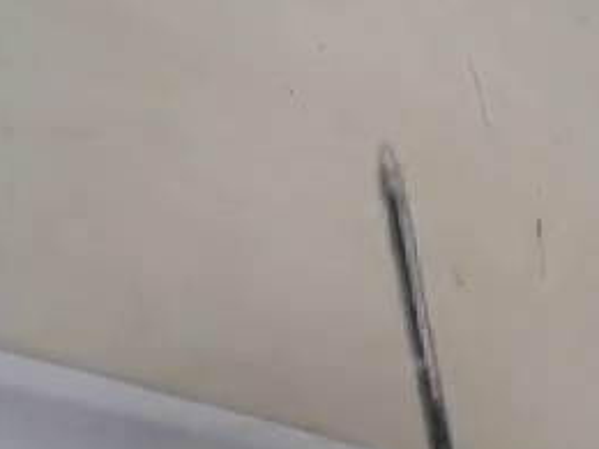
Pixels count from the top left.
1. Compare the surface at (178, 226) with the surface at (514, 81): which one is closer to the camera? Tell me briefly.
The surface at (178, 226), by the look of it.
2. quick q: the surface at (560, 224) under 43 inches from the cam?
Yes
3. Tell me how far it is between the surface at (514, 81) and the surface at (471, 268). Tell me briefly.
Looks like 3.5 inches.
4. Report the depth value at the surface at (413, 173). Tell me briefly.
I'd say 15.1 inches.
5. depth of the surface at (17, 185)
Tell me briefly.
Depth: 10.8 inches.
6. From the camera, how far is the surface at (236, 215)? Tell me briefly.
Close to 12.7 inches.
